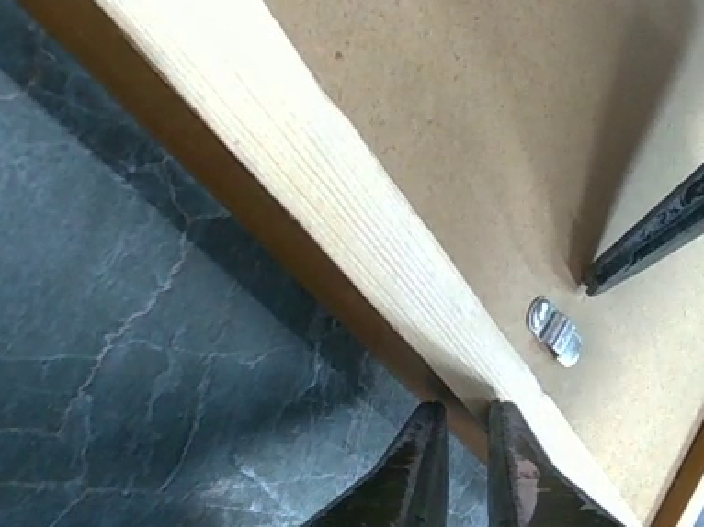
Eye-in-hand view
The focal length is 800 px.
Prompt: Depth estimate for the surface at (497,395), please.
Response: 14.3 centimeters.

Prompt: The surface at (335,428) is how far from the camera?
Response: 14.6 centimeters.

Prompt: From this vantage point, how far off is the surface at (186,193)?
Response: 11.4 centimeters.

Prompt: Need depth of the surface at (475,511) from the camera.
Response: 18.5 centimeters.

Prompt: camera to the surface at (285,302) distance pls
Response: 13.1 centimeters.

